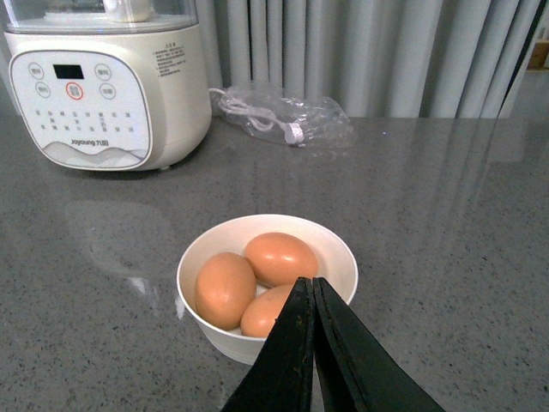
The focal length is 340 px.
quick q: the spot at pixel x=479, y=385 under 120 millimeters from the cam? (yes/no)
No.
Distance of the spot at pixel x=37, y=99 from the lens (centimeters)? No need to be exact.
Somewhere near 36 centimeters.
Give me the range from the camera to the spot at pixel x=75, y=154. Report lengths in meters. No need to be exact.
The depth is 0.39 meters.
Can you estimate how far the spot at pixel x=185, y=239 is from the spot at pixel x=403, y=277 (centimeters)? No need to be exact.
Close to 20 centimeters.
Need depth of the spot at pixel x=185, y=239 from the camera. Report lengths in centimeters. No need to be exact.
32 centimeters or so.
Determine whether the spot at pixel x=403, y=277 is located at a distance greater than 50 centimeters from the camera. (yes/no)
No.
